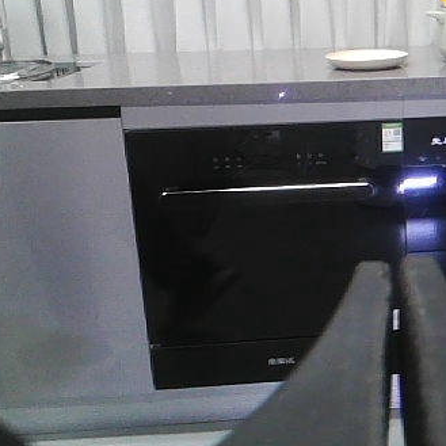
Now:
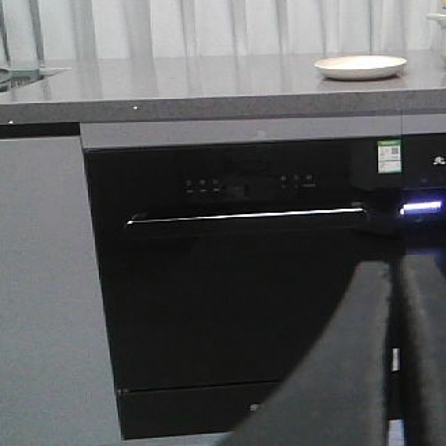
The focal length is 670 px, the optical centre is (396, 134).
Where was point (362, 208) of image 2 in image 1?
[368, 182]
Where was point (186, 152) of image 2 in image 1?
[213, 132]
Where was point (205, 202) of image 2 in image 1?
[229, 177]
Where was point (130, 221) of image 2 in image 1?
[164, 193]
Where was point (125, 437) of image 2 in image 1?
[157, 387]
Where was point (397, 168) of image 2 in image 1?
[399, 148]
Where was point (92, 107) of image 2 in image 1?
[132, 92]
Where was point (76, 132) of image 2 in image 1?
[117, 114]
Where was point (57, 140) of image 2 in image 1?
[101, 121]
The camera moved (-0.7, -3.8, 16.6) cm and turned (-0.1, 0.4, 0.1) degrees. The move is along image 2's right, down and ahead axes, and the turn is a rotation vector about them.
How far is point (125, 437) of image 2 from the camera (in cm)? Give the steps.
Same point in image 1: (157, 387)
Lens distortion: small
Corrected for the turn = (157, 387) rotated by (0.1, -0.4, -0.1) degrees = (152, 387)
Parallax in y = 387 − 437 = -50 px
Pixels from centre = 387 − 134 = 253 px
Depth = (focal length × move down − pixels from centre × move ahead) / parallax = (670 × (-3.8) − 253 × 16.6) / (-50) = (-2546 − 4199.8) / (-50) = -6745.8 / (-50) = 134.9 cm
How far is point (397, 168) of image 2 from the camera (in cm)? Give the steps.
Same point in image 1: (399, 148)
Lens distortion: small
Corrected for the turn = (399, 148) rotated by (0.1, -0.4, -0.1) degrees = (394, 147)
Parallax in y = 147 − 168 = -21 px
Pixels from centre = 147 − 134 = 13 px
Depth = (focal length × move down − pixels from centre × move ahead) / parallax = (670 × (-3.8) − 13 × 16.6) / (-21) = (-2546 − 215.8) / (-21) = -2761.8 / (-21) = 131.5 cm
